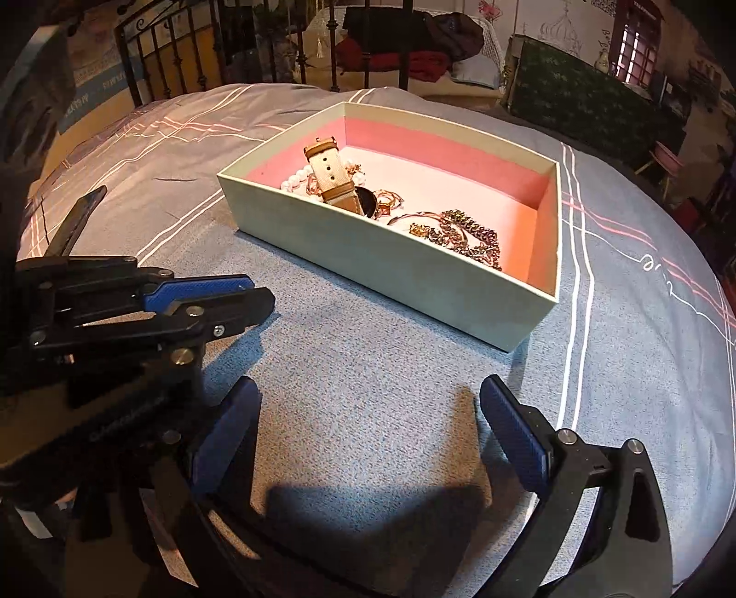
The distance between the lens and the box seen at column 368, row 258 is 5.4 in.
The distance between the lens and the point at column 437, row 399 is 4.7 in.
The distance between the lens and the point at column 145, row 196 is 9.2 in.
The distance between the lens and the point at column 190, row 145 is 12.4 in.
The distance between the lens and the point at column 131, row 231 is 7.8 in.
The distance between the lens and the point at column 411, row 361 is 5.2 in.
